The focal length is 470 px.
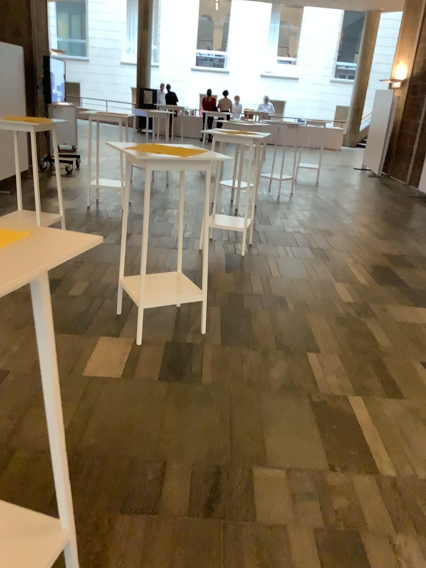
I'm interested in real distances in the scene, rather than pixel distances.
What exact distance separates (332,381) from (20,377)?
1.79 metres

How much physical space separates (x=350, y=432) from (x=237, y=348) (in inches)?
37.1

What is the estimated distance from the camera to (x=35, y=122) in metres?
4.08

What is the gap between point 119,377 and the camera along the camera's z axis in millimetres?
2689

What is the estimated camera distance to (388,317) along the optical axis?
374 cm

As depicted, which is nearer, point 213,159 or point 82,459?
point 82,459

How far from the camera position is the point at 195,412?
2436mm

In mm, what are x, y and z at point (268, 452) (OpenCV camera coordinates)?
(255, 796, 2207)

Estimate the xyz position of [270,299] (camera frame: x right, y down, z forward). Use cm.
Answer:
(47, 14, 388)

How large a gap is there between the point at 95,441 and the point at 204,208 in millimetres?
1559

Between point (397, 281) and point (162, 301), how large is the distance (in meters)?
2.60

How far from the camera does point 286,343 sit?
126 inches

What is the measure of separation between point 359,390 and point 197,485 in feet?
3.95

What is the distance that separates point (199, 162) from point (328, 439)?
5.36 feet

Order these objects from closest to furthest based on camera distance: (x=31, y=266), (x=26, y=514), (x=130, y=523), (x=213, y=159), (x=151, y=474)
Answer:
(x=31, y=266), (x=26, y=514), (x=130, y=523), (x=151, y=474), (x=213, y=159)

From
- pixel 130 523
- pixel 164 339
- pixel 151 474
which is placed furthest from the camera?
pixel 164 339

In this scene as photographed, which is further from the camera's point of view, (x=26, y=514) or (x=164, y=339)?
(x=164, y=339)

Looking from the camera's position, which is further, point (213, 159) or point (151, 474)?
point (213, 159)

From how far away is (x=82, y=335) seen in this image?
10.2 ft

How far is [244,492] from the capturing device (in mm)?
1970

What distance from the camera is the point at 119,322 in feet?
10.8

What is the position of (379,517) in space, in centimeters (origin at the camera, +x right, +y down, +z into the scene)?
(67, 95, 190)

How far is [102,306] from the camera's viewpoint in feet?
11.6
